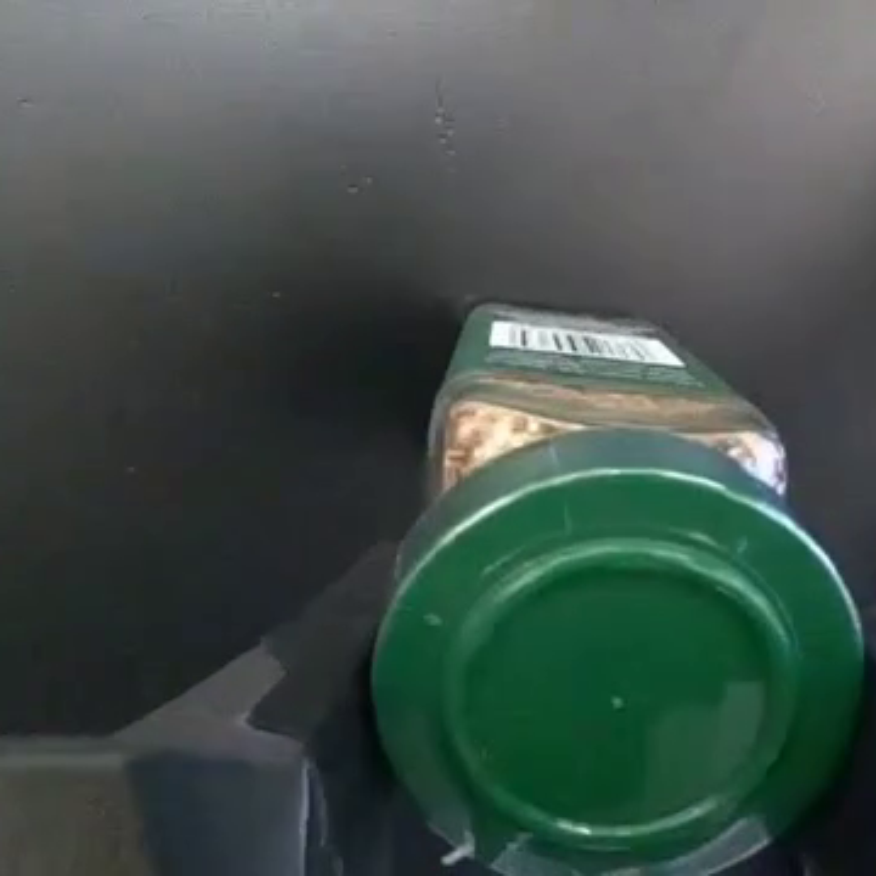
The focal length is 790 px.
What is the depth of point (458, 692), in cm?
7.1
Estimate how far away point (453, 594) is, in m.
0.07
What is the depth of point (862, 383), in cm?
19.3
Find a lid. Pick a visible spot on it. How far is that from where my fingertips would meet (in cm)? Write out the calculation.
Where the fingertips would meet: at (581, 577), depth ≈ 10.9 cm
Lid: at (616, 682), depth ≈ 7.2 cm
Forward = object depth - fingertip depth = 7.2 - 10.9 = -3.7 cm
Right of the fingertips ≈ 0.0 cm
Down from the fingertips ≈ 0.3 cm
Distance = sqrt(forward^2 + right^2 + down^2) = sqrt((-3.7)^2 + 0.0^2 + 0.3^2) = 3.7 cm
